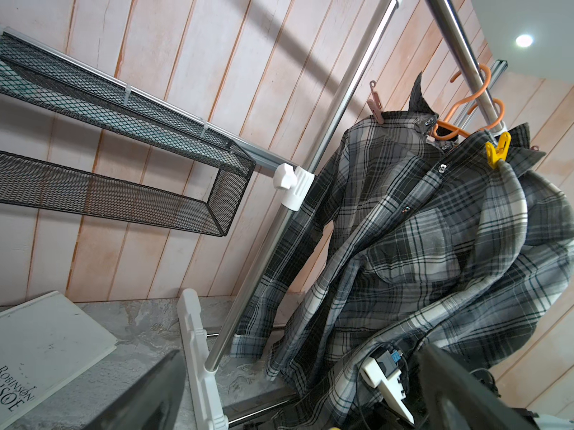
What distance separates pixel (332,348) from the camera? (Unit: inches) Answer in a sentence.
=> The depth of pixel (332,348) is 17.0 in.
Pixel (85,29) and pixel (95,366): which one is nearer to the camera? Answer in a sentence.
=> Comparing how far pixel (85,29) and pixel (95,366) are from the camera, the nearer is pixel (85,29).
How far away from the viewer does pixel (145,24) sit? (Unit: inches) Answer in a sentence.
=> The estimated depth of pixel (145,24) from the camera is 14.1 in.
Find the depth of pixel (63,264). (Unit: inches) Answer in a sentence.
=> Pixel (63,264) has a depth from the camera of 17.9 in.
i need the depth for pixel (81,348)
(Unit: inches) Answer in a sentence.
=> From where the picture was taken, pixel (81,348) is about 15.8 in away.
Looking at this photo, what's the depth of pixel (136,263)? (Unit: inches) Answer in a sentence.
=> The photo places pixel (136,263) at a depth of 20.4 in.
